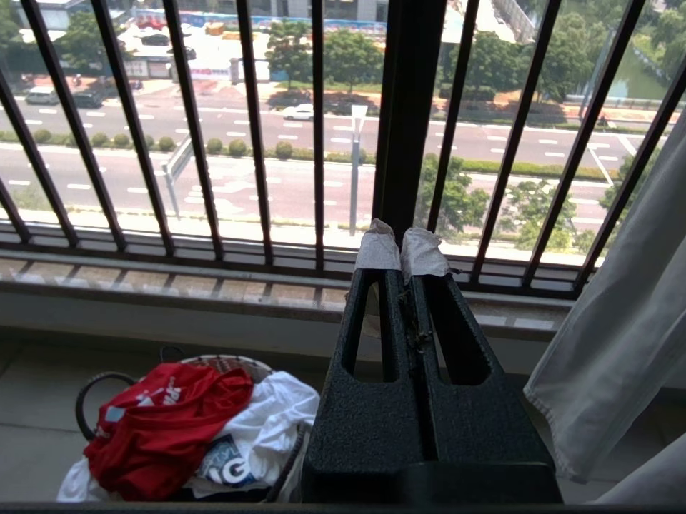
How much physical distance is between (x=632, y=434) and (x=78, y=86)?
150.6cm

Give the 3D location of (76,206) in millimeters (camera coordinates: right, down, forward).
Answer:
(-657, -124, 1162)

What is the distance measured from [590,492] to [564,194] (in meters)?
0.693

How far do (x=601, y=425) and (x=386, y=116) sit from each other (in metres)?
0.631

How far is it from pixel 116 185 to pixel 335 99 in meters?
0.571

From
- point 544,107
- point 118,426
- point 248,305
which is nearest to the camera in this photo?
point 118,426

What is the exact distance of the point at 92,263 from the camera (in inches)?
47.70

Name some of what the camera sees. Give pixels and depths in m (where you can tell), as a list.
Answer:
- laundry basket (87,392)
- red T-shirt (167,417): 0.769 m
- white T-shirt (271,407): 0.832 m

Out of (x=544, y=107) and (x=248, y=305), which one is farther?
(x=248, y=305)

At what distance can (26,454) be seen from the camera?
3.713ft

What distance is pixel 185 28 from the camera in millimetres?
827

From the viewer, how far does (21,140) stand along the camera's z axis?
1.009 m

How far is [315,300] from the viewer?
1.139 m

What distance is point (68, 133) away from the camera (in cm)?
101.3

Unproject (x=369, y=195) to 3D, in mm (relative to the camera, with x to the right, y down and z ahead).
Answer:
(60, -140, 1064)

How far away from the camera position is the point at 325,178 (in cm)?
102.6

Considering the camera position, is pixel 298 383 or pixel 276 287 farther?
pixel 276 287

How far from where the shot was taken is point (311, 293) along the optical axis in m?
1.155
